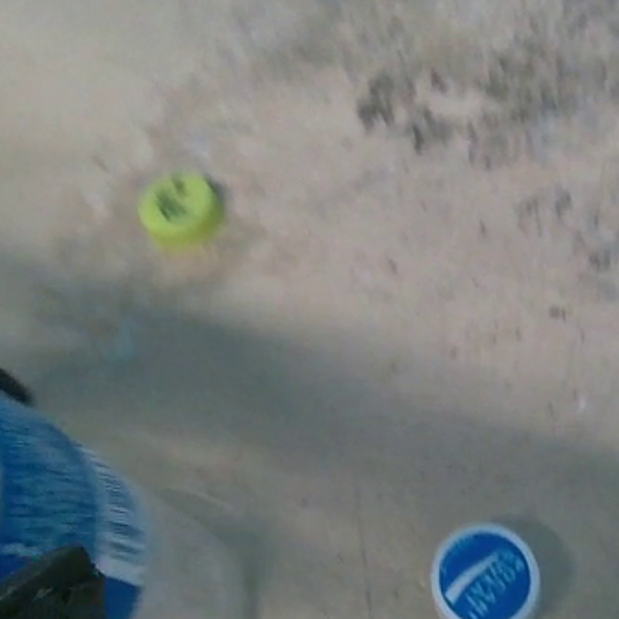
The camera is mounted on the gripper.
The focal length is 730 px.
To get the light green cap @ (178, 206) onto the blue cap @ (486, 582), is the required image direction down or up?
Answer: Down
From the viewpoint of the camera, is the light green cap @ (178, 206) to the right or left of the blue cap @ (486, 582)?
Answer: Left
